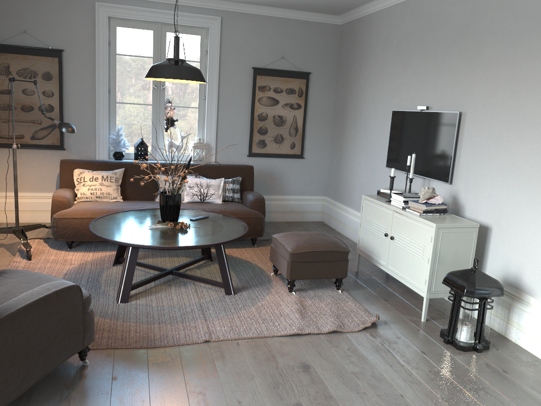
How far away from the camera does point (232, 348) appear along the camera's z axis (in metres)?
2.95

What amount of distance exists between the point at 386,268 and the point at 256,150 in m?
2.74

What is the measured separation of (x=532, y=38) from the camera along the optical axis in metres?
3.20

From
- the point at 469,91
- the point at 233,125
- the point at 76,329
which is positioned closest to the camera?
the point at 76,329

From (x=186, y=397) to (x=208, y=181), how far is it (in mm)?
3039

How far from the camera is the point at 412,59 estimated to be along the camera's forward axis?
4.58 metres

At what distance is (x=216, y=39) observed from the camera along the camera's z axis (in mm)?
5746

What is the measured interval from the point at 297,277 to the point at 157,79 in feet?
6.53

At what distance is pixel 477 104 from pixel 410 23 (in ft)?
4.48

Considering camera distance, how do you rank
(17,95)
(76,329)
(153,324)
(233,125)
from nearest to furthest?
1. (76,329)
2. (153,324)
3. (17,95)
4. (233,125)

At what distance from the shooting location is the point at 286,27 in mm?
5974

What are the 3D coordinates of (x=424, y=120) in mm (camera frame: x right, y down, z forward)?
(1419, -729, 4317)

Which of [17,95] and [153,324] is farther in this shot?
[17,95]

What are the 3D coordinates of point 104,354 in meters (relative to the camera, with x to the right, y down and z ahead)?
(-0.98, 0.92, 2.77)

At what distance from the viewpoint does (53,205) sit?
453cm

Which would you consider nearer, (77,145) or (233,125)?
(77,145)

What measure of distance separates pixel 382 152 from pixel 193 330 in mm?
2980

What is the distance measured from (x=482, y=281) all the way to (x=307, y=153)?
365cm

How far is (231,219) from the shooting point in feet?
14.1

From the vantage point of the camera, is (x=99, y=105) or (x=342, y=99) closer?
(x=99, y=105)

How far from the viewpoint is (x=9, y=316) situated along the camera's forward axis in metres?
2.08

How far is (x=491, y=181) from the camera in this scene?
3.56m

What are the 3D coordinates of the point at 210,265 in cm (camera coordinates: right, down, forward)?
(-57, 62, 444)
